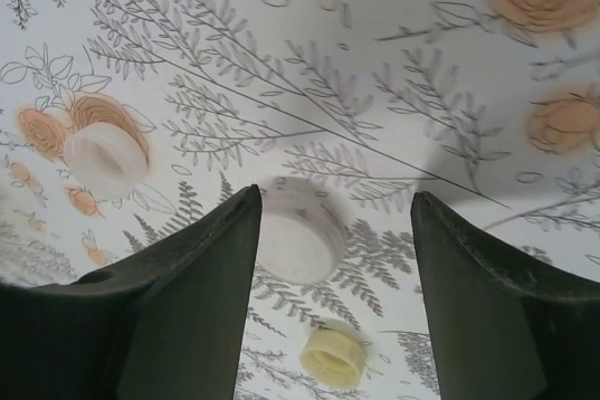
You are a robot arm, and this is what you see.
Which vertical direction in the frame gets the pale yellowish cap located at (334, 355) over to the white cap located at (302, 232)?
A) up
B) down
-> A
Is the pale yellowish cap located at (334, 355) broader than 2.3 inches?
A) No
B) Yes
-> A
